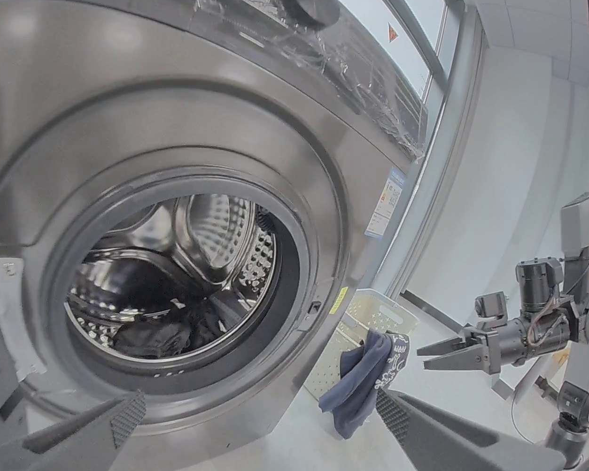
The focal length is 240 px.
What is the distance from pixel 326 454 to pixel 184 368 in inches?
21.44

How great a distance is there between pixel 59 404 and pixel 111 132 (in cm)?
30.4

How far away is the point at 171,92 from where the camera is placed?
0.152 meters

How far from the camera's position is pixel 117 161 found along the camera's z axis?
0.485 ft

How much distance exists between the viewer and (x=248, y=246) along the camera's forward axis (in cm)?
61.8

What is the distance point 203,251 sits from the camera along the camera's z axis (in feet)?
1.801

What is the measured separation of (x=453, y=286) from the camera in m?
2.068

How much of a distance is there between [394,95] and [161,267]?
0.523 meters

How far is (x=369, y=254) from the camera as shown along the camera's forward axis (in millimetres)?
413

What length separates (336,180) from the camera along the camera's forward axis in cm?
29.2

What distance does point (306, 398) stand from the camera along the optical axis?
0.732 m

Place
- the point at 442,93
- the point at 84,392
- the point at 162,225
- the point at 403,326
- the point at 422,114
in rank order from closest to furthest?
the point at 84,392 → the point at 422,114 → the point at 162,225 → the point at 403,326 → the point at 442,93

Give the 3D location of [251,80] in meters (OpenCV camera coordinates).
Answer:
(-0.030, -0.125, 0.179)

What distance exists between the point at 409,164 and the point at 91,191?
0.419 meters

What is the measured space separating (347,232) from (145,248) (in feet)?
1.286

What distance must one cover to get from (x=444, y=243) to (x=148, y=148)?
8.325ft

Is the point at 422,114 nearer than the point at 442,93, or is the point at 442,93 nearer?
the point at 422,114

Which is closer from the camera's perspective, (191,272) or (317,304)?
(317,304)

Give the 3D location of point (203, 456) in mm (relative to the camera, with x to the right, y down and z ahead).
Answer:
(-185, 478, 372)

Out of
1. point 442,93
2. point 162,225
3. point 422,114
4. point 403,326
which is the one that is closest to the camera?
point 422,114

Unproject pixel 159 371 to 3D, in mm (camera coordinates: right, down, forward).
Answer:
(-203, 205, 297)

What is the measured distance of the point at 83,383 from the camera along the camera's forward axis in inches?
6.69
